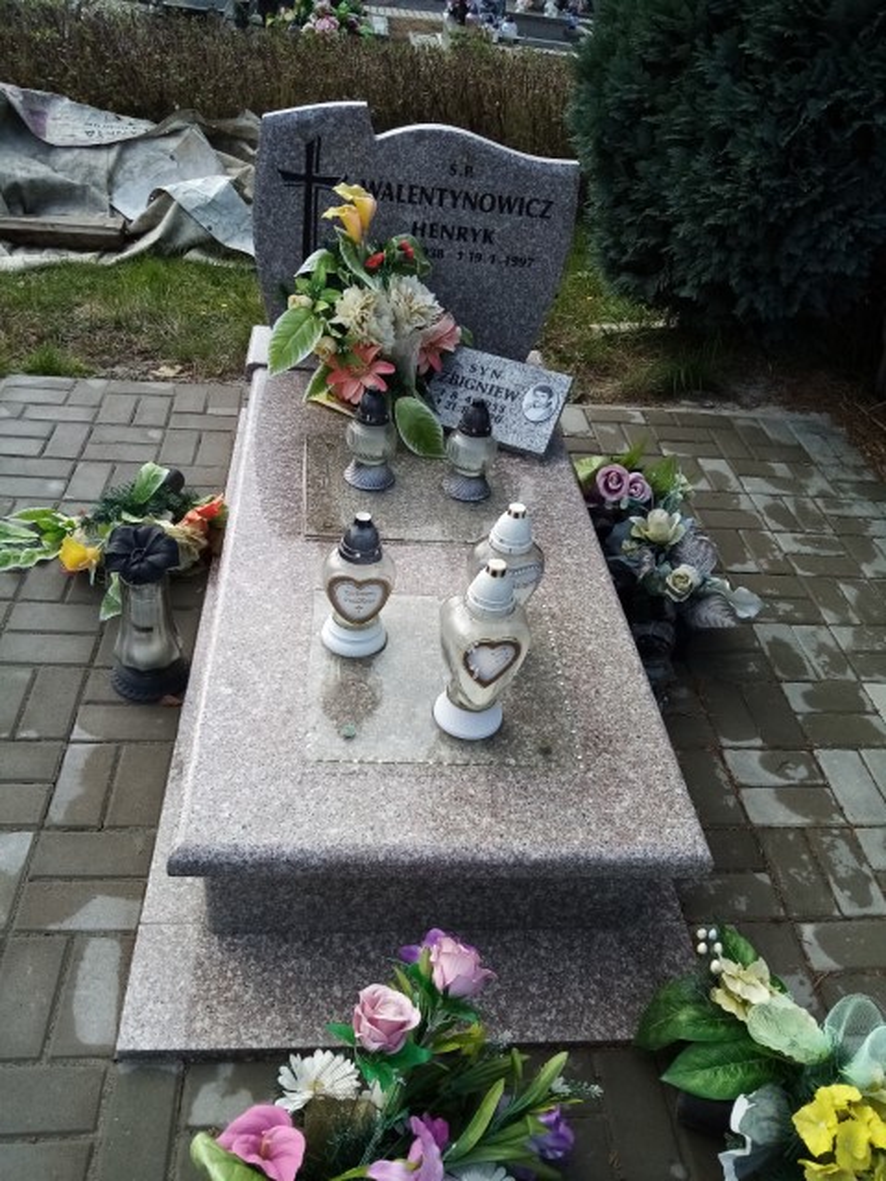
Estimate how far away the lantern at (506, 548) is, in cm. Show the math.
Edge pixels: (515, 502), (472, 576)
Physical size ≈ 15.4 cm
Apparent size = √((515 − 472)² + (576 − 502)²) = 86 px
Focal length ≈ 890 px
Distance = focal length × physical size ÷ apparent size = 890 × 15.4 ÷ 86 = 159.4 cm
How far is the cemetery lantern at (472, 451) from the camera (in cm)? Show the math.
Edge pixels: (474, 400), (466, 503)
Physical size ≈ 23.1 cm
Apparent size = √((474 − 466)² + (503 − 400)²) = 103 px
Distance = focal length × physical size ÷ apparent size = 890 × 23.1 ÷ 103 = 199.6 cm
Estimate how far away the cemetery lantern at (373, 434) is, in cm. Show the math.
Edge pixels: (372, 389), (368, 492)
Physical size ≈ 23.2 cm
Apparent size = √((372 − 368)² + (492 − 389)²) = 103 px
Distance = focal length × physical size ÷ apparent size = 890 × 23.2 ÷ 103 = 200.5 cm
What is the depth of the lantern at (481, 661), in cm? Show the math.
Edge pixels: (491, 559), (479, 740)
Physical size ≈ 29.3 cm
Apparent size = √((491 − 479)² + (740 − 559)²) = 181 px
Distance = focal length × physical size ÷ apparent size = 890 × 29.3 ÷ 181 = 144.1 cm
